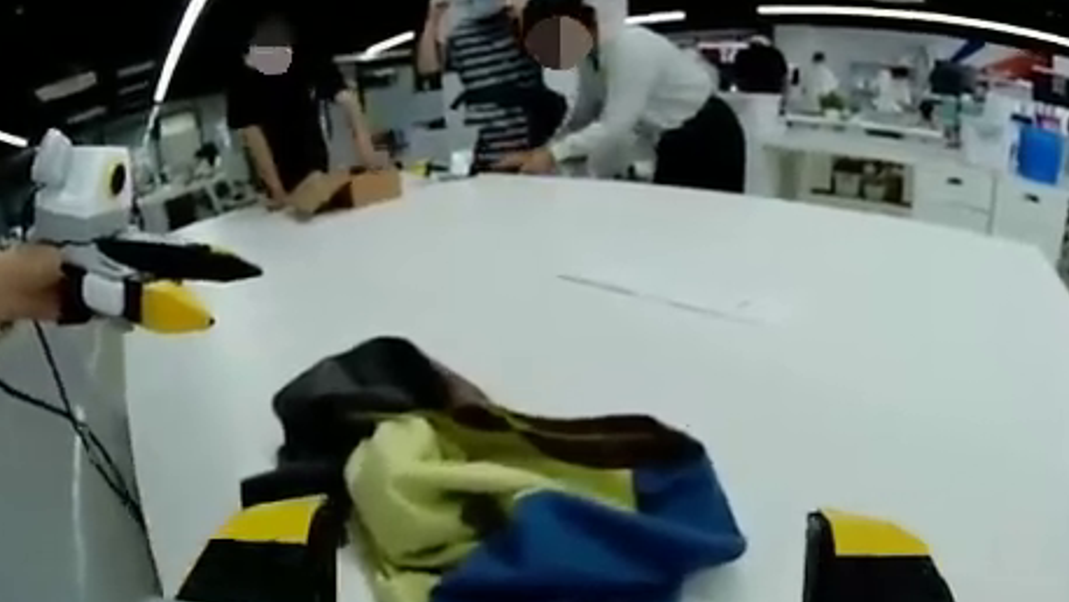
Prompt: How far are the garment at column 274, row 101 and the shirt at column 647, row 87 from each other (centimeters)? Format: JSON
Response: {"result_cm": 119}

Prompt: Estimate depth: the shirt at column 647, row 87. In centimeters, please. Format: JSON
Response: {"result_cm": 140}

Prompt: From this photo, how wide is the shirt at column 647, row 87 (centimeters)? Format: JSON
Response: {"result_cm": 31}

